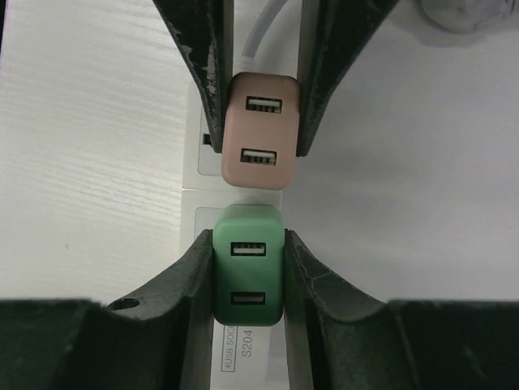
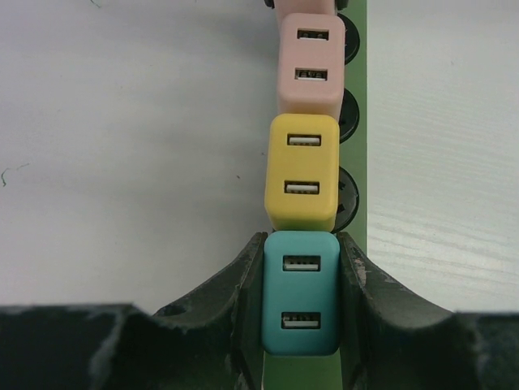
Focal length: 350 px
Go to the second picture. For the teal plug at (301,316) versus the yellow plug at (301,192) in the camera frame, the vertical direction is down.
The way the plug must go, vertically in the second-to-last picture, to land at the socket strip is down.
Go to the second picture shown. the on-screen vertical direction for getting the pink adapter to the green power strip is down
